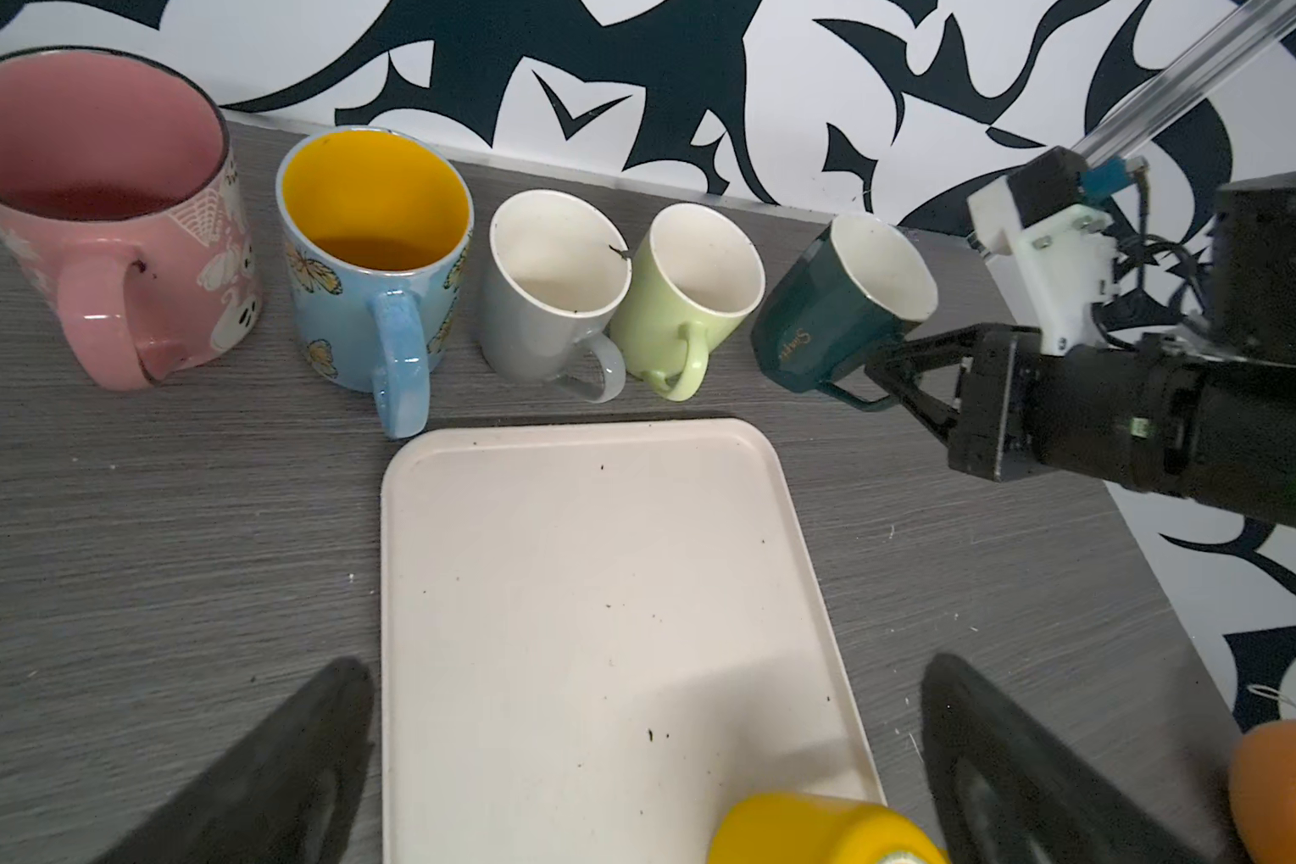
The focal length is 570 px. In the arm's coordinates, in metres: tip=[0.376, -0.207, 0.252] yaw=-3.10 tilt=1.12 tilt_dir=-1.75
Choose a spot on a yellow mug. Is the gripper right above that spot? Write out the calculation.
Yellow mug: at (828, 849)
Where the gripper would land: (439, 758)
Offset right in the picture ≈ 0.151 m
Offset up in the picture ≈ -0.032 m
Picture right, in the arm's axes = (cos(yaw), sin(yaw)) = (cos(-3.10), sin(-3.10)) = (-0.999, -0.042)
Picture up, in the arm's axes = (-sin(yaw), cos(yaw)) = (0.042, -0.999)
Move = offset right * picture right + offset up * picture up = 0.151 * (-0.999, -0.042) + (-0.032) * (0.042, -0.999) = (-0.152, 0.026) m
Goal = tip + move = (0.376, -0.207) + (-0.152, 0.026) = (0.224, -0.181) m
Length of the move = sqrt((-0.152)^2 + 0.026^2) = 0.154 m
Lined up (within 0.02 m)? 0.154 >= 0.02, so no
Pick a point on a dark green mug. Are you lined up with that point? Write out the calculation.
Dark green mug: at (837, 310)
Where the gripper would land: (439, 758)
Offset right in the picture ≈ 0.180 m
Offset up in the picture ≈ 0.214 m
Picture right, in the arm's axes = (cos(yaw), sin(yaw)) = (cos(-3.10), sin(-3.10)) = (-0.999, -0.042)
Picture up, in the arm's axes = (-sin(yaw), cos(yaw)) = (0.042, -0.999)
Move = offset right * picture right + offset up * picture up = 0.180 * (-0.999, -0.042) + 0.214 * (0.042, -0.999) = (-0.171, -0.221) m
Goal = tip + move = (0.376, -0.207) + (-0.171, -0.221) = (0.205, -0.428) m
Length of the move = sqrt((-0.171)^2 + (-0.221)^2) = 0.279 m
Lined up (within 0.02 m)? 0.279 >= 0.02, so no
